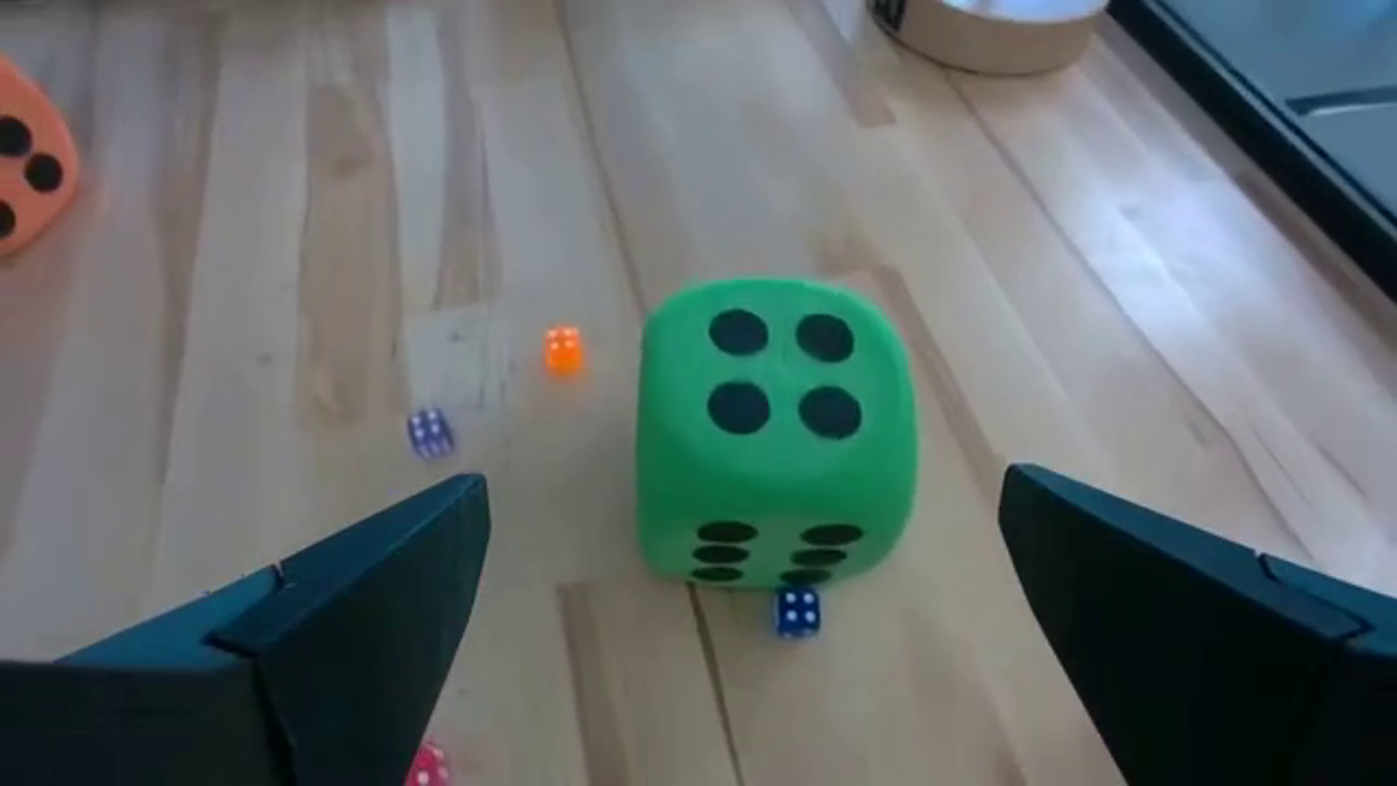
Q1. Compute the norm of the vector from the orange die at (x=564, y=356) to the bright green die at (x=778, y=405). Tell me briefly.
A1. Somewhere around 11.8 cm.

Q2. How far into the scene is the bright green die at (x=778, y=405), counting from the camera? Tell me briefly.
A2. Close to 19.5 cm.

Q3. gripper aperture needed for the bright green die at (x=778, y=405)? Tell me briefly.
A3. 7.6 cm

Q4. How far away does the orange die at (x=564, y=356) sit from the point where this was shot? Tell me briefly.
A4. That's 28.4 cm.

